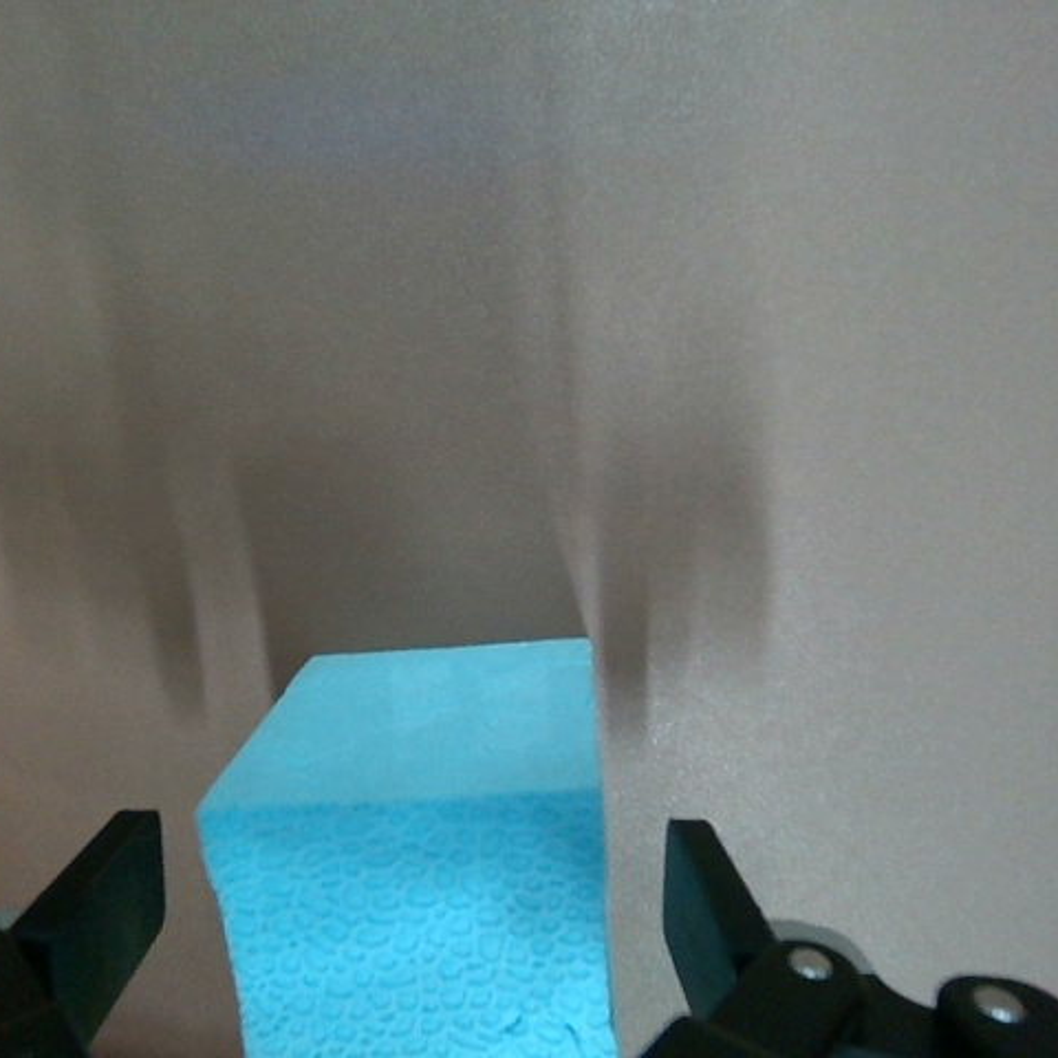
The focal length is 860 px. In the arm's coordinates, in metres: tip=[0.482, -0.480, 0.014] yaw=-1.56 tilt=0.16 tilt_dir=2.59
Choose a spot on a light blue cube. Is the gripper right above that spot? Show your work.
Light blue cube: at (411, 858)
Going straight down, the gripper lands at: (416, 861)
Error right in the image ≈ 0.006 m
Error up in the image ≈ 0.027 m
Image right, in the arm's axes = (cos(yaw), sin(yaw)) = (cos(-1.56), sin(-1.56)) = (0.011, -1.000)
Image up, in the arm's axes = (-sin(yaw), cos(yaw)) = (1.000, 0.011)
Move = error right × image right + error up × image up = 0.006 × (0.011, -1.000) + 0.027 × (1.000, 0.011) = (0.027, -0.006) m
Goal = tip + move = (0.482, -0.480) + (0.027, -0.006) = (0.509, -0.486) m
Length of the move = √(0.027² + (-0.006)²) = 0.028 m
Lined up (within 0.02 m)? 0.028 ≥ 0.02, so no
